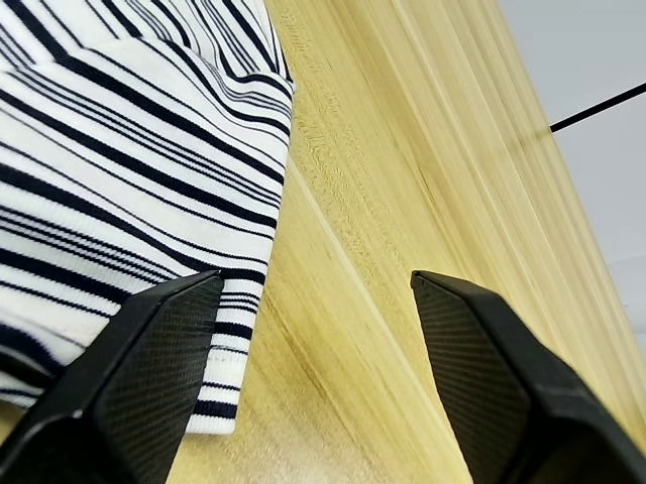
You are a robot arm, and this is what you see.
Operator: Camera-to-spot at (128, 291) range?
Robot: 3.4 inches
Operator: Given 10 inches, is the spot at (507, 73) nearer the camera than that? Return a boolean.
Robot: False
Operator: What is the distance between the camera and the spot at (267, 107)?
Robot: 5.6 inches
